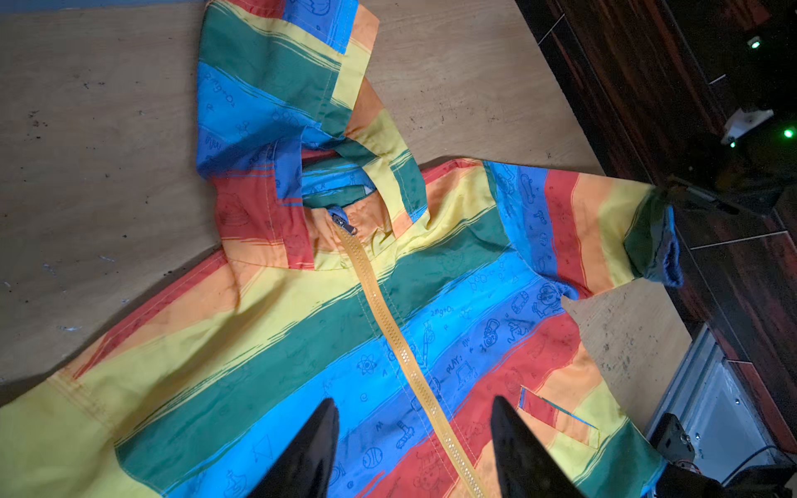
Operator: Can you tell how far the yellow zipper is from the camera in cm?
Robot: 28.9 cm
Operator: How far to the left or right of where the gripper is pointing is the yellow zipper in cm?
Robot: 0.3 cm to the right
